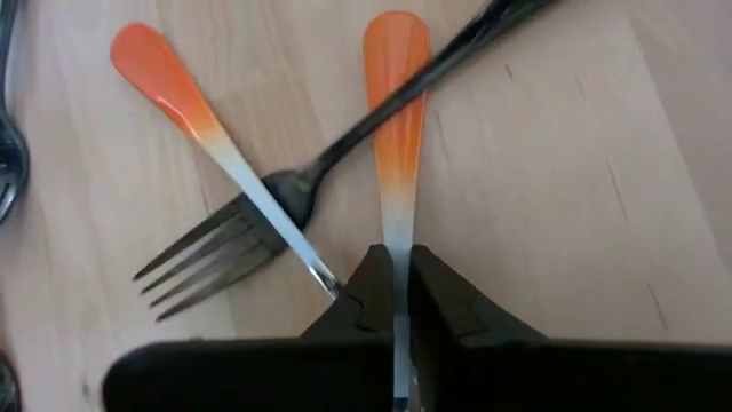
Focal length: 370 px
Find the depth of the orange-tipped utensil @ <397, 34>.
approximately 110 mm
Would you mind estimating how wide the orange handle @ <145, 62> is?
approximately 16 mm
i need the depth for the orange handle @ <145, 62>
approximately 127 mm
